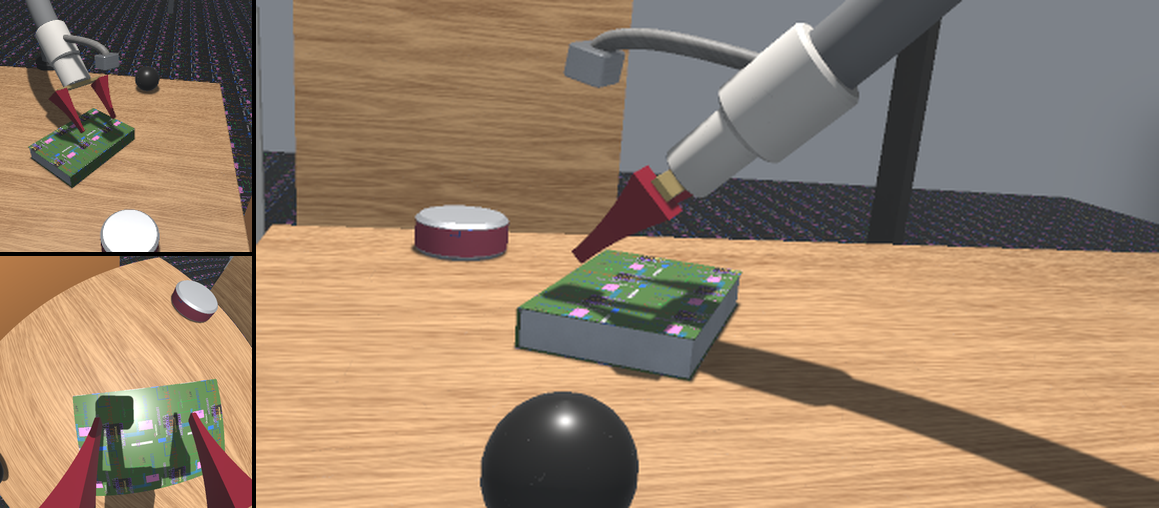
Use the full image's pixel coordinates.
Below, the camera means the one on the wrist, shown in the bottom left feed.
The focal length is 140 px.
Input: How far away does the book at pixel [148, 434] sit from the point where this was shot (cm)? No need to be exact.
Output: Approx. 14 centimetres
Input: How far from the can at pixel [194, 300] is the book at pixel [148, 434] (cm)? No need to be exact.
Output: Approx. 21 centimetres
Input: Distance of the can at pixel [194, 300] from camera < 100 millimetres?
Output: Nope
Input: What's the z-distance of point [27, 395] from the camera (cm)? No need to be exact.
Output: Approx. 18 centimetres
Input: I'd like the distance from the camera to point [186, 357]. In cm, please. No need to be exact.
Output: Approx. 19 centimetres
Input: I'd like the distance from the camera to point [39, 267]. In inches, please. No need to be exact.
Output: Approx. 10 inches
